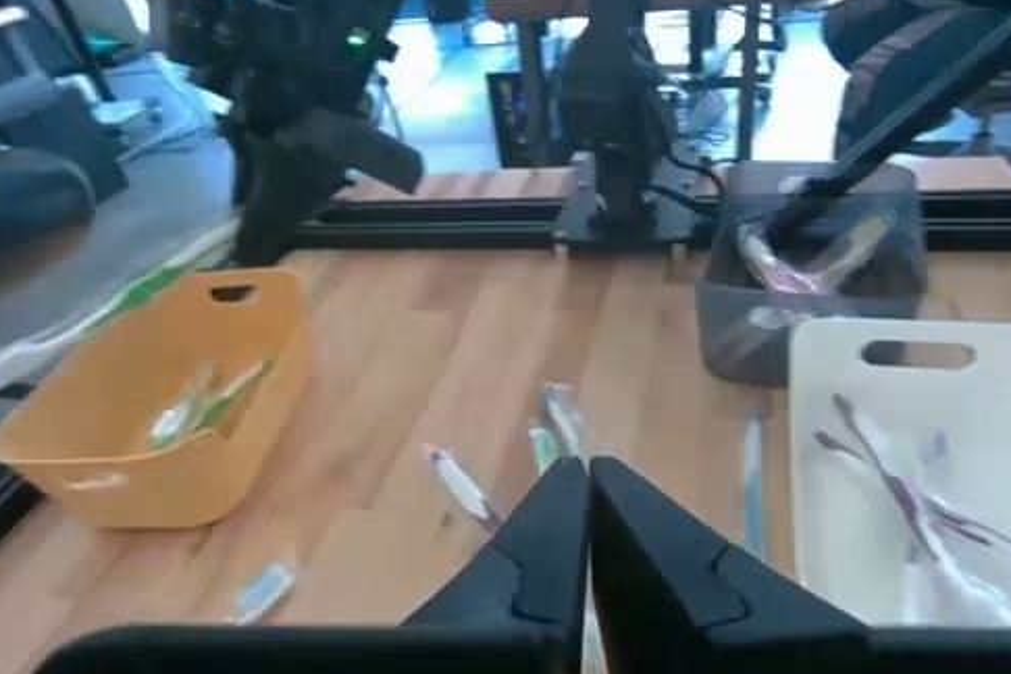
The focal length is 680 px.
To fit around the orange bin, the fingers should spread 21.3 cm.
